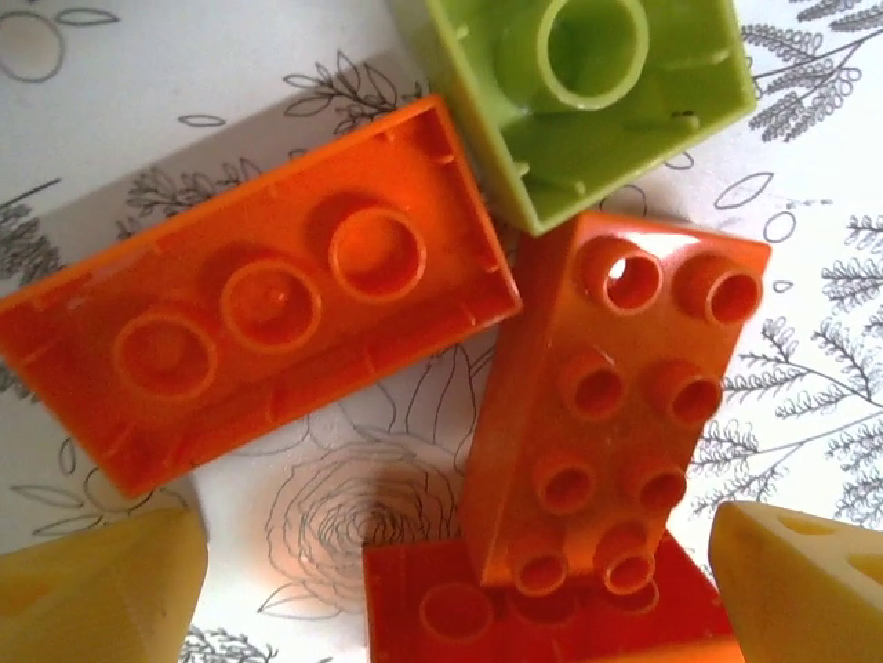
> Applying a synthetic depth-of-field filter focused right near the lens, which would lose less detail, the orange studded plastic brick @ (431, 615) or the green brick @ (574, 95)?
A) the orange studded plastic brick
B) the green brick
B)
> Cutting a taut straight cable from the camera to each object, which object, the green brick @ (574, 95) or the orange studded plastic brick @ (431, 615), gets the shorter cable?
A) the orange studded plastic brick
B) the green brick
B)
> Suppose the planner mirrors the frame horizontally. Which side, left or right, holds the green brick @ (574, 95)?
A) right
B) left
B)
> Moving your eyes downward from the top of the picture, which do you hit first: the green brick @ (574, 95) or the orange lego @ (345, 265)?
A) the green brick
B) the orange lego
A)
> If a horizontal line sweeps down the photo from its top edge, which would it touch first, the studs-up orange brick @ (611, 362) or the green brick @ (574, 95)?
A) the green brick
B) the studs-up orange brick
A)
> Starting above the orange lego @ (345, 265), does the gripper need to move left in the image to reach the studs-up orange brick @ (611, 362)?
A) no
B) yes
A)
